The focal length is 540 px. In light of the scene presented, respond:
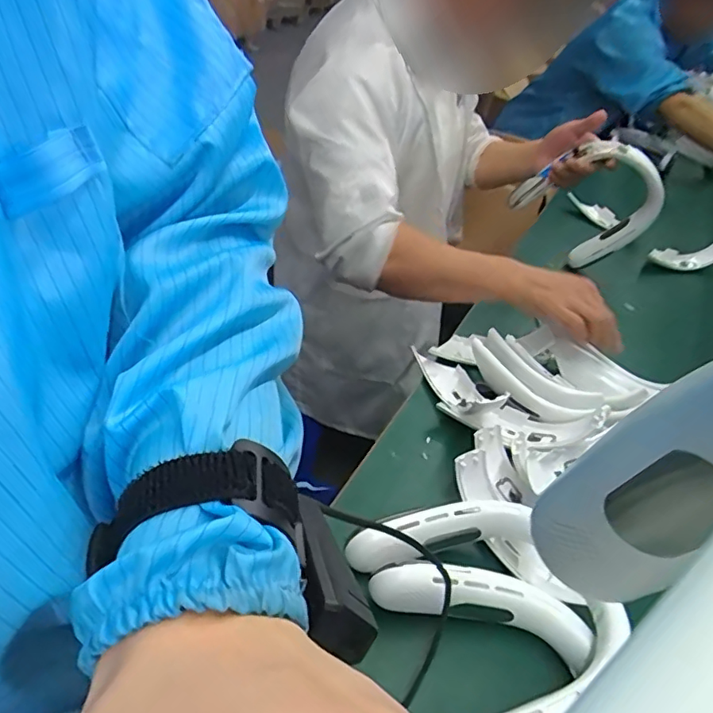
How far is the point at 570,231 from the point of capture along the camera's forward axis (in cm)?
124.1

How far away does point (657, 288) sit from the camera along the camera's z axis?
1.10 metres

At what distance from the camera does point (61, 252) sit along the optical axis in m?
0.18

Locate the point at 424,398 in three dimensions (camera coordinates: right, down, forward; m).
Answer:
(0.087, 0.053, 0.694)

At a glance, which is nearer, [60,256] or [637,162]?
[60,256]

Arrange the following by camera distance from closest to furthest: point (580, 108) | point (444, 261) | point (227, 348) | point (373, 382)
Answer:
point (227, 348) < point (444, 261) < point (373, 382) < point (580, 108)

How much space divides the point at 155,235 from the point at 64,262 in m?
0.06

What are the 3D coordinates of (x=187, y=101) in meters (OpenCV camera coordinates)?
(-0.073, -0.111, 0.236)

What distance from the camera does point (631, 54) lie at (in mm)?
1326

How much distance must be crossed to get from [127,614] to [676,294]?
120.0cm

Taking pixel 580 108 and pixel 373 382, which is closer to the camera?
pixel 373 382

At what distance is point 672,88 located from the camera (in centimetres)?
133.0

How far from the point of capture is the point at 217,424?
0.634 ft

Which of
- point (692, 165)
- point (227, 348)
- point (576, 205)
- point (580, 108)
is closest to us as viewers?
point (227, 348)

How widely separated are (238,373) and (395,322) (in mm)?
791

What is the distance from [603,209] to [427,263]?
68.0cm

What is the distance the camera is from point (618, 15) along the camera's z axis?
57.94 inches

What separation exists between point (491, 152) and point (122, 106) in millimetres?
923

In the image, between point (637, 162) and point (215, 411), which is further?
point (637, 162)

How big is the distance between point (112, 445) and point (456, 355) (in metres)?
0.60

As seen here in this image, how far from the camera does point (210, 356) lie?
8.81 inches

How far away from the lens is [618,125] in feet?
5.55

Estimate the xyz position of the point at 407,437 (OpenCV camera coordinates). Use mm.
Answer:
(60, 95, 636)
